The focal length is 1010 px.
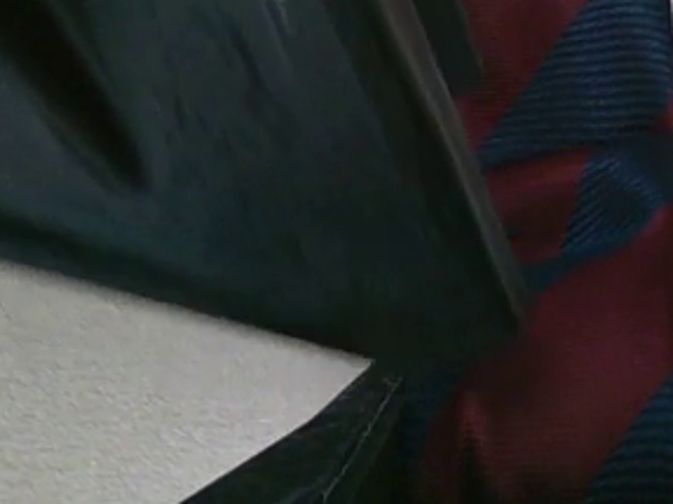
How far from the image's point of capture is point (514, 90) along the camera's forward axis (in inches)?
5.93

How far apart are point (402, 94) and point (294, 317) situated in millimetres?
24

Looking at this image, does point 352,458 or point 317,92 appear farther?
point 352,458

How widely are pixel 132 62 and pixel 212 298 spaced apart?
0.074ft

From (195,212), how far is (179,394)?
3.72 inches

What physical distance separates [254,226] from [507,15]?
0.258 ft

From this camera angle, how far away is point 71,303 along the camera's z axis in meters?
0.180

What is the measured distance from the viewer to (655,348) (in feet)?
0.418

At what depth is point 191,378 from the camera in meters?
0.175

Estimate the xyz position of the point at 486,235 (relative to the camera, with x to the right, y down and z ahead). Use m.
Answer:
(0.013, -0.001, 0.089)

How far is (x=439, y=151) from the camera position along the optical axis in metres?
0.082

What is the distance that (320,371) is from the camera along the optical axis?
0.169 meters

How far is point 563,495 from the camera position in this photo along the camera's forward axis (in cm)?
12.3

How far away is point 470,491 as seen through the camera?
12.6 centimetres

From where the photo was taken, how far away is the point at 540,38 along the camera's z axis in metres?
0.149

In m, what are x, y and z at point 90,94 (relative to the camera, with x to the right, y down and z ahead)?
(-0.017, -0.011, 0.079)

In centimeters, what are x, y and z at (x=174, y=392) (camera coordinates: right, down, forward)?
(-2.4, 2.2, 17.6)
